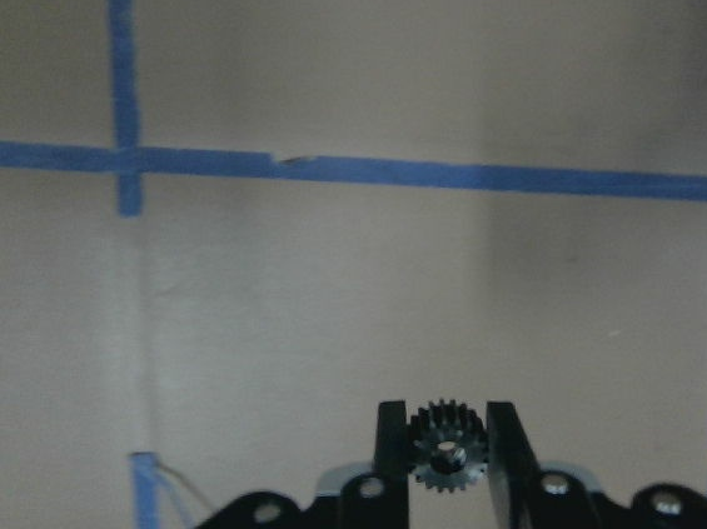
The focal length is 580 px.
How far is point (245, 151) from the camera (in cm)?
22.2
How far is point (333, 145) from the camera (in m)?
0.221
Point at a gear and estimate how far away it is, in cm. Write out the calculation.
Pixel: (446, 432)
Edge pixels: (446, 404), (450, 491)
Apparent size = √((450 − 446)² + (491 − 404)²) = 87 px
Actual size ≈ 2.2 cm
Depth = focal length × actual size / apparent size = 580 × 2.2 / 87 = 14.7 cm
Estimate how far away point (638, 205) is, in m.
0.227
